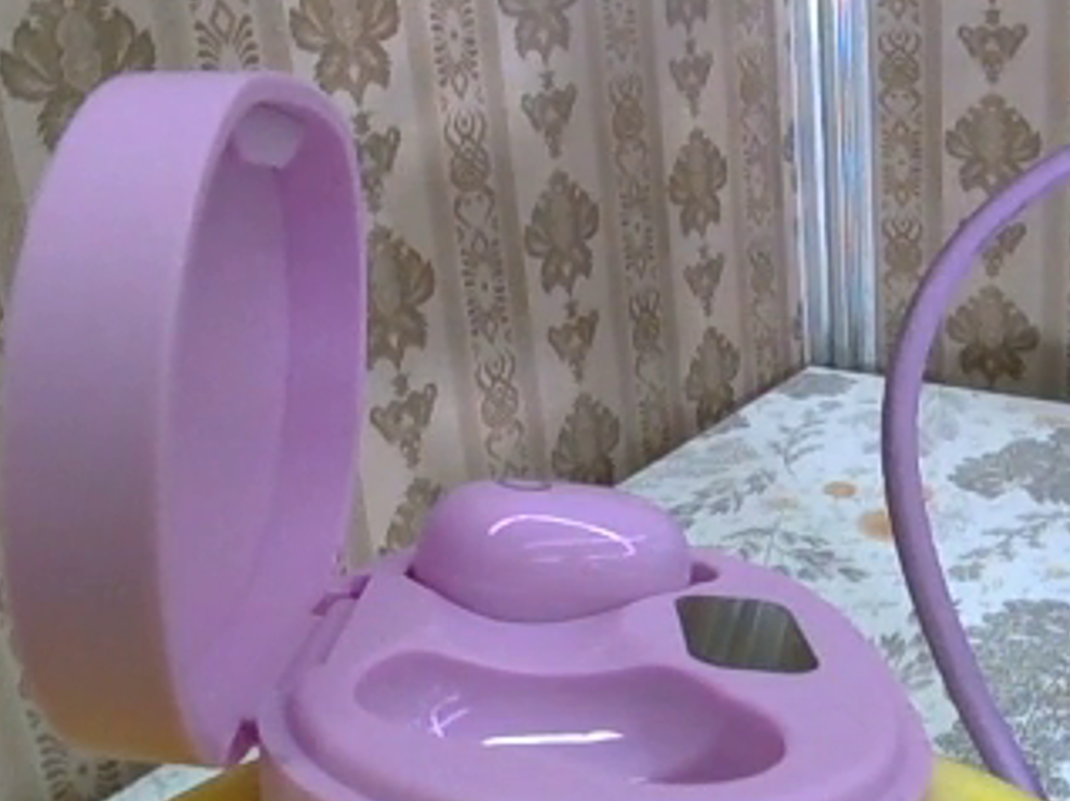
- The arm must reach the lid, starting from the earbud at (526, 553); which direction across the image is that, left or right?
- left
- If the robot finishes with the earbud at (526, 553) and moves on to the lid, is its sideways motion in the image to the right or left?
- left
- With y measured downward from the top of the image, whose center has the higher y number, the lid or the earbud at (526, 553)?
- the earbud
